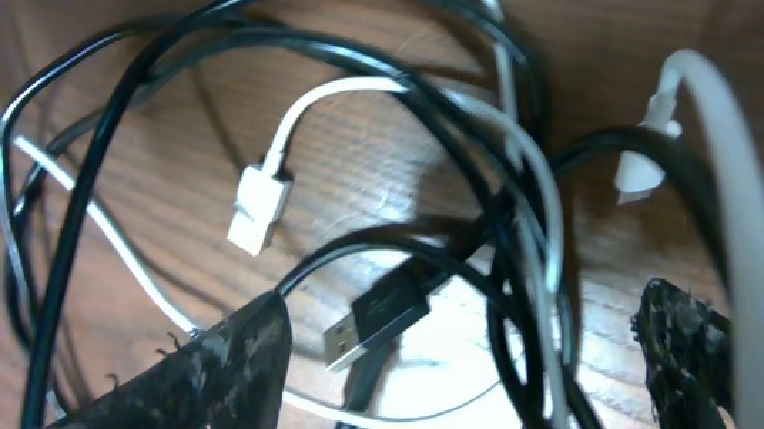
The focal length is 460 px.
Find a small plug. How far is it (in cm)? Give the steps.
Position in the image: (264, 188)
Opposite edges: (235, 203), (279, 218)
Size in the image = sqrt((279 - 235)^2 + (218 - 203)^2) = 46 px
Actual size ≈ 1.5 cm
Depth = focal length * actual size / size in the image = 460 * 1.5 / 46 = 15.0 cm
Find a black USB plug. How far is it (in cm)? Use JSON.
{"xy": [391, 307], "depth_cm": 12.7}
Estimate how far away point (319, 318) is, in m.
0.15
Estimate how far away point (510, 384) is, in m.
0.12
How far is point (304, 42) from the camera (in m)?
0.13
